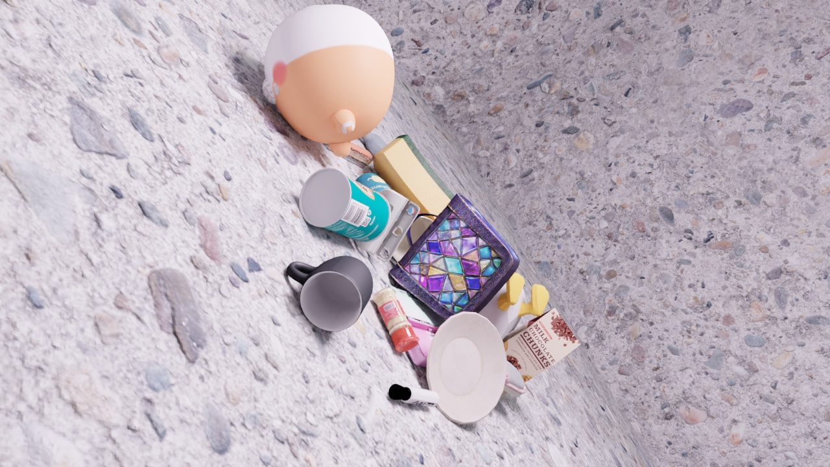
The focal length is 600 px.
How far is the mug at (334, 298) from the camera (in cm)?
82.3
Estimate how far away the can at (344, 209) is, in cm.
103.6
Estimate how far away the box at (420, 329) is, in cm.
111.8
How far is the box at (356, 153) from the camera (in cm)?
140.5
